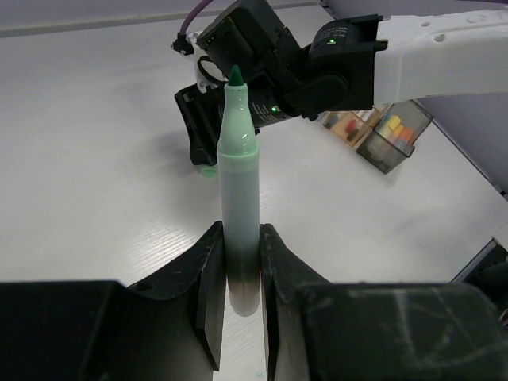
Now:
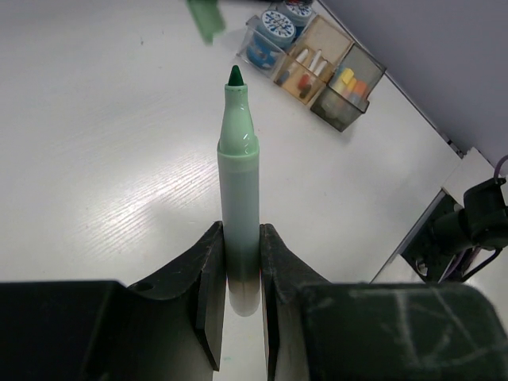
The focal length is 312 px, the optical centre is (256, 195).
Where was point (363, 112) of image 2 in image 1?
[408, 156]
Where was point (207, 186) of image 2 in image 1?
hidden
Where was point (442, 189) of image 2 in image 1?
[493, 239]
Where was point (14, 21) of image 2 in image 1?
[116, 69]
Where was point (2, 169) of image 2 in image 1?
[92, 182]
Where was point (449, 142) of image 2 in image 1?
[502, 193]
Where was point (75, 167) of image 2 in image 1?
[146, 186]
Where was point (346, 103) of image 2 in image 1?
[392, 147]
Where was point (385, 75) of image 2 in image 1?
[433, 124]
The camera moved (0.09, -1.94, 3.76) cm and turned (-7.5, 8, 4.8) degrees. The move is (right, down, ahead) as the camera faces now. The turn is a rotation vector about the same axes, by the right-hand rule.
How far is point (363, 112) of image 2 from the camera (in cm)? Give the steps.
Same point in image 1: (408, 156)
Lens distortion: small
Corrected for the turn = (408, 156) rotated by (7.5, -8, -4.8) degrees = (355, 106)
Parallax in x = 355 − 363 = -8 px, too small to triangulate
Depth ≈ 50.4 cm
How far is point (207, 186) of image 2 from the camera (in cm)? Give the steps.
Same point in image 1: hidden, so can't triangulate
Depth ≈ 41.7 cm
